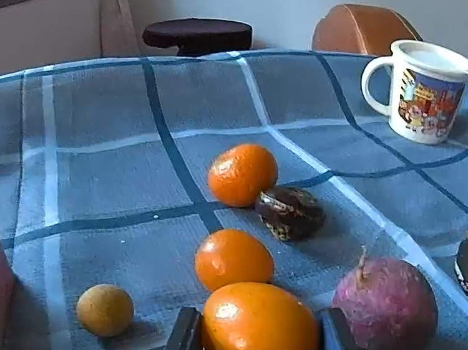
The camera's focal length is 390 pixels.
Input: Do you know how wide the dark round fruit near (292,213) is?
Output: roughly 3.3 cm
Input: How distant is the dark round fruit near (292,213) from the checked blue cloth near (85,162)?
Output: About 17.6 cm apart.
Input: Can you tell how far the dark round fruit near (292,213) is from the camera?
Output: About 22.6 cm.
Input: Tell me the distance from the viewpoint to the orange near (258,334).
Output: The orange near (258,334) sits about 10.3 cm away.
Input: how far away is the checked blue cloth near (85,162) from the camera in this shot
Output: I'd estimate 28.6 cm.
